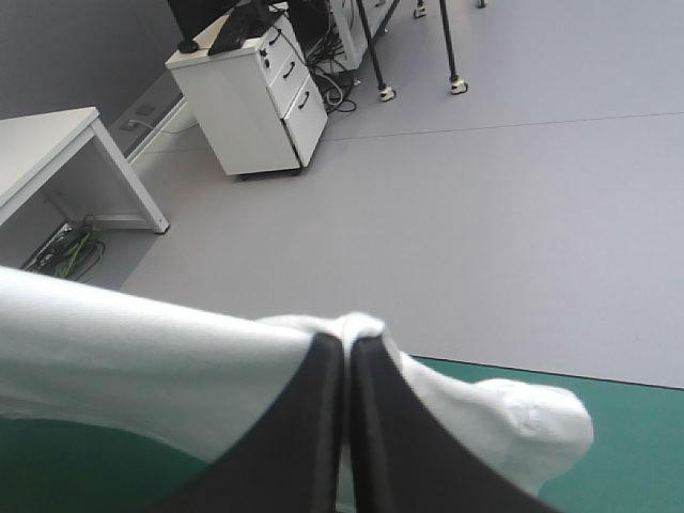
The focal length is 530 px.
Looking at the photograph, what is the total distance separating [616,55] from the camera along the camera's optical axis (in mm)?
2304

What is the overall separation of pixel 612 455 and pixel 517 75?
2.267 meters

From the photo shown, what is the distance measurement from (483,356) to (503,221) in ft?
1.761

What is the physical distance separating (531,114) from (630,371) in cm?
122.1

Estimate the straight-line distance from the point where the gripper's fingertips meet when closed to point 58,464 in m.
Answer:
0.599

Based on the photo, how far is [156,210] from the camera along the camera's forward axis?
2.369 metres

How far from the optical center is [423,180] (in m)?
2.067

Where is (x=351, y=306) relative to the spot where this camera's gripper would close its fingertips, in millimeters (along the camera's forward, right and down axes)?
(1564, 30, 205)

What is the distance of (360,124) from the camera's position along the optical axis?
8.332ft

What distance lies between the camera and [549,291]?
150.6cm

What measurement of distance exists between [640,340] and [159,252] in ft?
5.861

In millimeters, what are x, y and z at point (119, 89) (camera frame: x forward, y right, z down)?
(3048, -1272, -818)

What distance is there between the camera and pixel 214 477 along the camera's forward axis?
66mm

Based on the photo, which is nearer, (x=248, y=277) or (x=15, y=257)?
(x=248, y=277)

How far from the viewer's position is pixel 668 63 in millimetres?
2147

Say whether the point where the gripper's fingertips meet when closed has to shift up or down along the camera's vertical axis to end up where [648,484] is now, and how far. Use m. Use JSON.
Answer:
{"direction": "down", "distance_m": 0.162}

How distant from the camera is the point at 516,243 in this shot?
167.8 cm

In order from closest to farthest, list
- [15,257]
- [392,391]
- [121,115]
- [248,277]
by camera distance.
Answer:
[392,391] → [248,277] → [15,257] → [121,115]

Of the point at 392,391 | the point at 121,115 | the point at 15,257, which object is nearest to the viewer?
the point at 392,391

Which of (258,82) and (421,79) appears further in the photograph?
(421,79)

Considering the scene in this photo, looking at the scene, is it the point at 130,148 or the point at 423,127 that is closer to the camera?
the point at 423,127

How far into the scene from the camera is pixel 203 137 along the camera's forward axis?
295.9 cm

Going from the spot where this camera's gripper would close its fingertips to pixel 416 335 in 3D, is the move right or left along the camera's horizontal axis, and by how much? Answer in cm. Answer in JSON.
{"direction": "right", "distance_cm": 21.6}

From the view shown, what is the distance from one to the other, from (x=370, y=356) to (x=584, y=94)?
7.732ft

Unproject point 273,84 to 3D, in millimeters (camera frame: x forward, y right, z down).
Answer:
(2124, -273, -591)

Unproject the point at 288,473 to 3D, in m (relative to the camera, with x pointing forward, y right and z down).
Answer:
(0.067, -0.007, 0.031)

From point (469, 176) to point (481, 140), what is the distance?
0.775 ft
